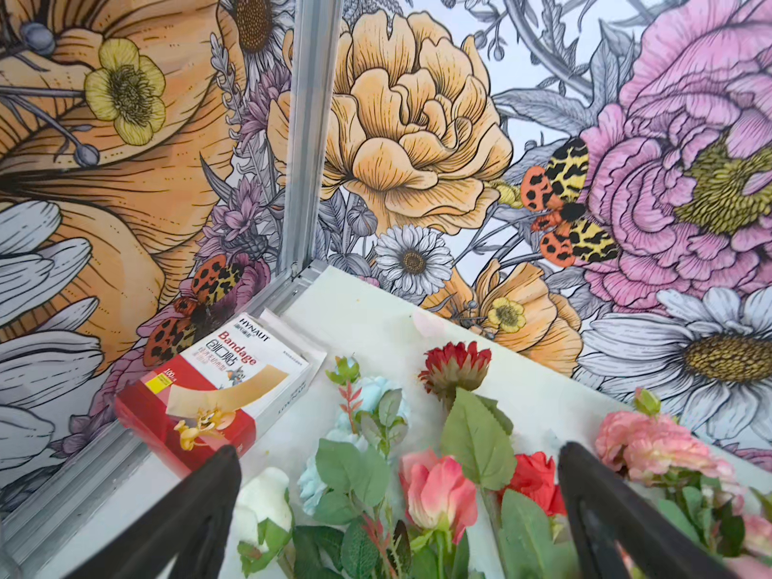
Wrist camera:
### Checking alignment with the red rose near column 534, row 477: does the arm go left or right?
Right.

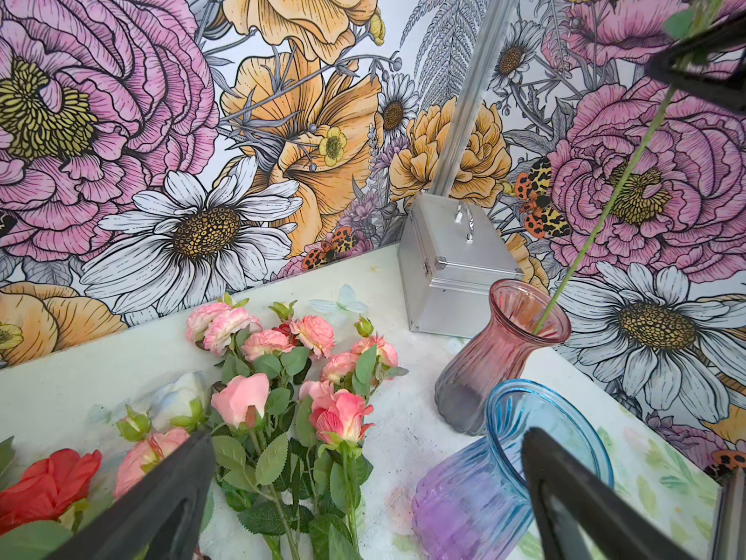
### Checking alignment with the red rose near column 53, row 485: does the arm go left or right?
Left.

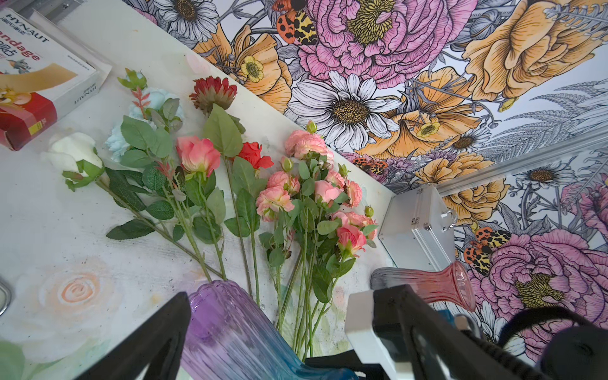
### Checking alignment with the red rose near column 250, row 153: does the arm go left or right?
Left.

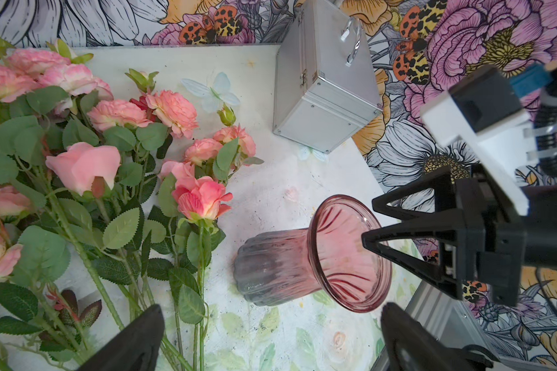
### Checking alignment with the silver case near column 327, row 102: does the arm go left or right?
Right.

